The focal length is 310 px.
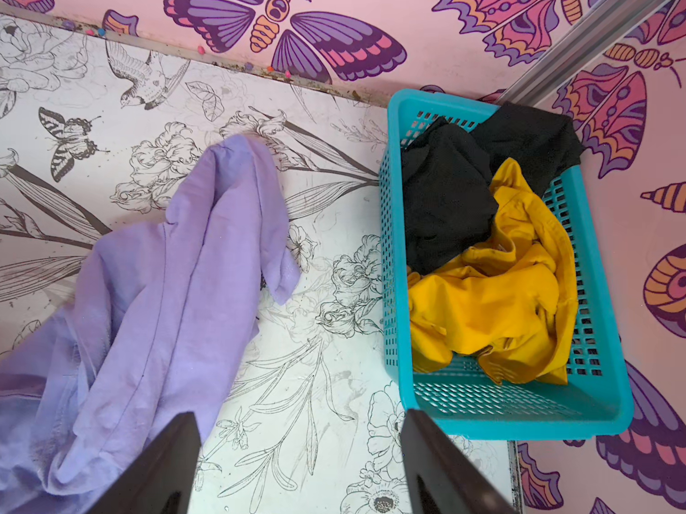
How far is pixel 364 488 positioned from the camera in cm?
35.1

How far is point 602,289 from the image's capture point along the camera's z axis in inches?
15.56

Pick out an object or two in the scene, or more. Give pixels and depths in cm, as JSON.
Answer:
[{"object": "yellow shirt", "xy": [498, 296], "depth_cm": 34.1}, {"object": "teal basket", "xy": [598, 281], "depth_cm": 39.8}]

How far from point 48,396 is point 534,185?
0.591 metres

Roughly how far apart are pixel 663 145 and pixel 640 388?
237mm

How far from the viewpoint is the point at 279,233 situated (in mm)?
374

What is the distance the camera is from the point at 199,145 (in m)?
0.386

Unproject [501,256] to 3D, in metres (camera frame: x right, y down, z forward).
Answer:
(0.168, 0.000, 0.364)

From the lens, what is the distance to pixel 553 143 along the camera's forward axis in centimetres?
43.7

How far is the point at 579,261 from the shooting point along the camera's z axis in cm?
41.4

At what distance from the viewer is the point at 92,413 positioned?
22.9 cm

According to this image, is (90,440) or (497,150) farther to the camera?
(497,150)

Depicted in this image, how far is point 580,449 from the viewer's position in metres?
0.407

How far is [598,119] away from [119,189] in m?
0.603

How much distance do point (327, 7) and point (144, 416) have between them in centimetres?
48.7

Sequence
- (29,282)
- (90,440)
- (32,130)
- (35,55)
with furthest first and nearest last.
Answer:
(35,55) → (32,130) → (29,282) → (90,440)

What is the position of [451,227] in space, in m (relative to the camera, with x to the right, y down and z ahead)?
(0.119, -0.032, 0.369)

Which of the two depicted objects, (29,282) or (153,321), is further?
(29,282)
